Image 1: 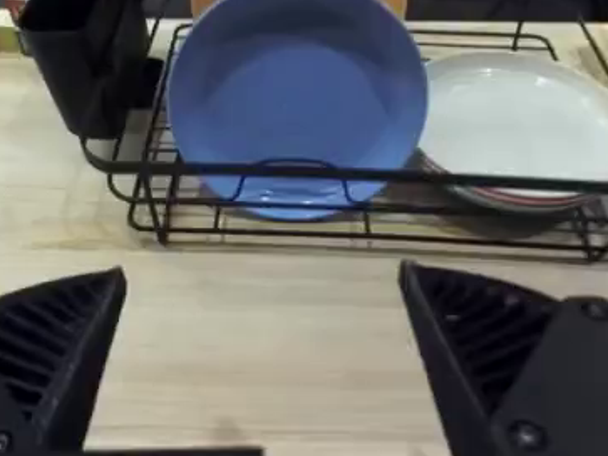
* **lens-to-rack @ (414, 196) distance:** 0.494 meters
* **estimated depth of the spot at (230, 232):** 0.452 meters
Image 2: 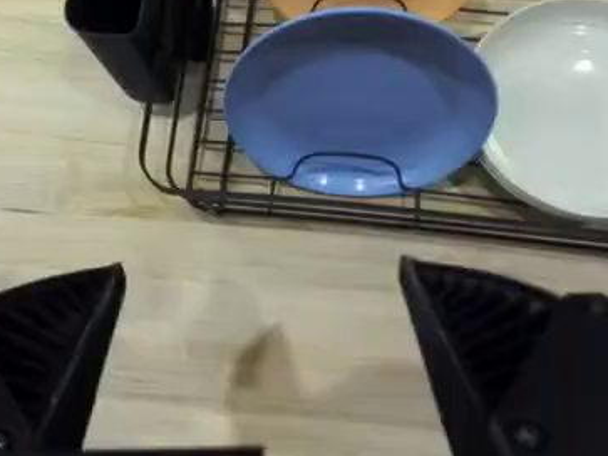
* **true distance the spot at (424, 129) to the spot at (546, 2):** 0.149 meters
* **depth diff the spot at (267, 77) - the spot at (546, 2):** -0.074 meters
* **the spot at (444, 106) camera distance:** 0.415 meters
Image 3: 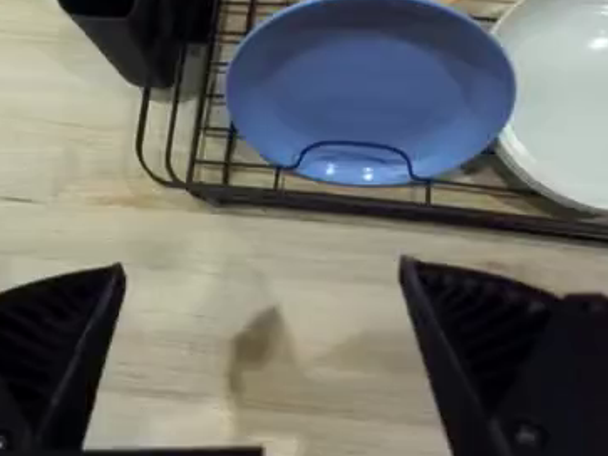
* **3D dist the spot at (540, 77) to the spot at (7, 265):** 0.417 meters
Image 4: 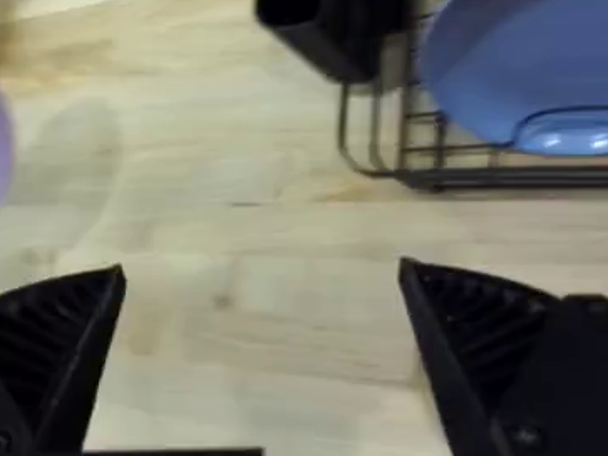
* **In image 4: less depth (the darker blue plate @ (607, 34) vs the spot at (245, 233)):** the darker blue plate @ (607, 34)
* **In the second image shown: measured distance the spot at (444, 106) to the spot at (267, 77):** 0.119 meters
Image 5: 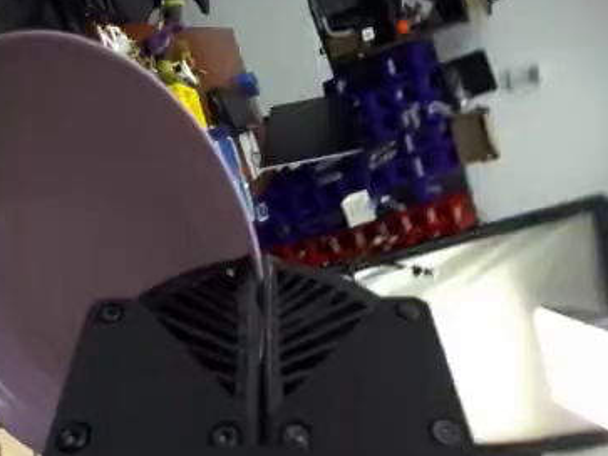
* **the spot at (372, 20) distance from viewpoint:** 3.969 meters
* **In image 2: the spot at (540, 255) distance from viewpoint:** 0.476 meters
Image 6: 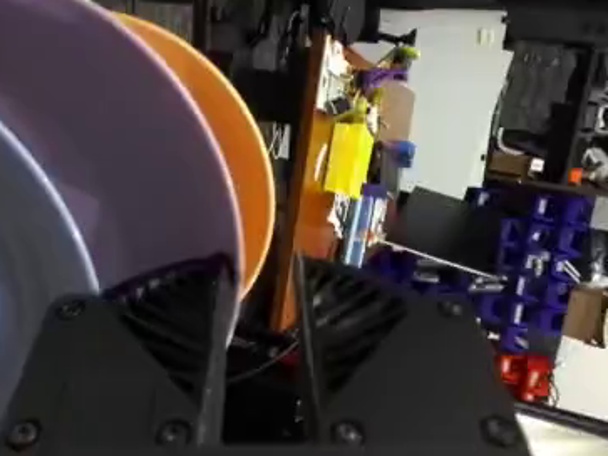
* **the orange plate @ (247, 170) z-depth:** 0.290 meters
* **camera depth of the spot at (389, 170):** 2.631 meters
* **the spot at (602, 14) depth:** 3.441 meters
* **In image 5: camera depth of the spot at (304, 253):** 4.745 meters
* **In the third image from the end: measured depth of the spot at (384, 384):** 0.447 meters
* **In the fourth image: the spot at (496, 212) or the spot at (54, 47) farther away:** the spot at (54, 47)
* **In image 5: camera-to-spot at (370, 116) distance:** 4.269 meters
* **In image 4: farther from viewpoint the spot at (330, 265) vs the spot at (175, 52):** the spot at (175, 52)
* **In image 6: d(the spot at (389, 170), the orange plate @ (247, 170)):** 2.381 meters
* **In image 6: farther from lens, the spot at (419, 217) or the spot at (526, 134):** the spot at (526, 134)
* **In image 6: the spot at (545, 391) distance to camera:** 4.157 meters
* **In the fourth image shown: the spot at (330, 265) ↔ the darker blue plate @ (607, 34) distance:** 0.239 meters
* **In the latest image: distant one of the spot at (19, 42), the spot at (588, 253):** the spot at (588, 253)
